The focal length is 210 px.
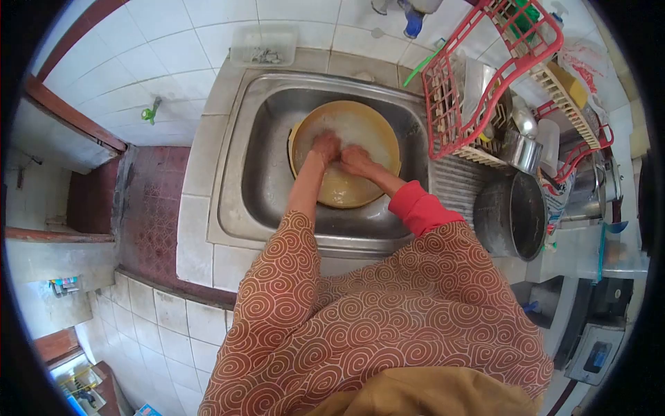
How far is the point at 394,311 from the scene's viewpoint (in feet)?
0.76

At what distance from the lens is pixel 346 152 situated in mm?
492

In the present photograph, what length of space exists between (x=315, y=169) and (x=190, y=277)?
367 mm

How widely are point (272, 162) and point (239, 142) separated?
0.13m

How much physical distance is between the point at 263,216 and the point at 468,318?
48.4 cm

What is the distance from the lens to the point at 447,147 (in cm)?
40.9

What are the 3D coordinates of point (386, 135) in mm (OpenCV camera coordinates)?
(140, -168, 504)

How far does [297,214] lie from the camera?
315mm

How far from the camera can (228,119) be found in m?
0.43

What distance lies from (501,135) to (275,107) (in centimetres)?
66.9

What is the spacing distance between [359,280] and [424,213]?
0.17m

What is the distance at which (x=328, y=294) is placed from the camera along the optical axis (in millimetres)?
335

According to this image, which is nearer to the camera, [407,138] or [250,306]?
[250,306]

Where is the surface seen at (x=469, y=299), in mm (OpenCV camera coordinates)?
(170, 118, 199)

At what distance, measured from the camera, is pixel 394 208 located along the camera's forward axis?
0.39 metres

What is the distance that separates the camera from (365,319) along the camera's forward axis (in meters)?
0.23

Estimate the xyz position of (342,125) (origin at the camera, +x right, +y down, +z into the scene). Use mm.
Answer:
(31, -196, 524)

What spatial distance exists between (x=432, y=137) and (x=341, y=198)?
0.926 feet

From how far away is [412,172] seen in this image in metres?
0.57

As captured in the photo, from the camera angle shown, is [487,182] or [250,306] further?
[487,182]
